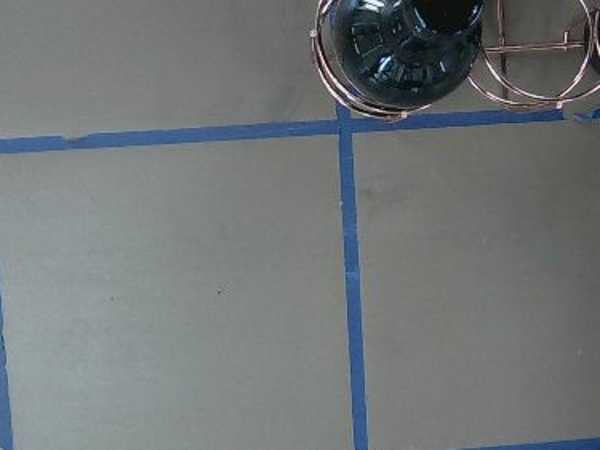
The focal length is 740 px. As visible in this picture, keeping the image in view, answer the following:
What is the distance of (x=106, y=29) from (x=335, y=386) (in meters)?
0.292

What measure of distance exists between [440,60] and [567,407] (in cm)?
32.2

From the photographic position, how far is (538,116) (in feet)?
1.663

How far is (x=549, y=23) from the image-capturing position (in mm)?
498

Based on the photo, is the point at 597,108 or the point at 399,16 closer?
the point at 399,16

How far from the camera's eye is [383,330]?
525 millimetres

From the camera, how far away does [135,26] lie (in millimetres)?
506

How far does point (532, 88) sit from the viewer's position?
0.505 meters

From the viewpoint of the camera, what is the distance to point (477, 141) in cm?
50.9

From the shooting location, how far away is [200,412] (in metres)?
0.534

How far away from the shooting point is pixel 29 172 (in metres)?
0.518

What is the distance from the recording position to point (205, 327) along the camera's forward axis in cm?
52.8

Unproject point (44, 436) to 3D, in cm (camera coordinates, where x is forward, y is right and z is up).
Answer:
(53.8, -17.6, -14.6)

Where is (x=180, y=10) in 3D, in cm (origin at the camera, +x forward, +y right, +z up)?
(50.4, -8.1, 14.6)

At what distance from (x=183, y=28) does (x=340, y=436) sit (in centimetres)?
30.5

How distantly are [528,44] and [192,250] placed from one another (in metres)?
0.275

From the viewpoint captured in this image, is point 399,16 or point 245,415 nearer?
point 399,16

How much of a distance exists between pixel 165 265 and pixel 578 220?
292mm

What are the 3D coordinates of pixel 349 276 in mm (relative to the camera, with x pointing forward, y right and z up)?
(522, 35, -36)

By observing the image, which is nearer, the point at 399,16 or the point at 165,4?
the point at 399,16

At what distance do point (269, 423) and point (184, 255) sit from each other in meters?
0.133
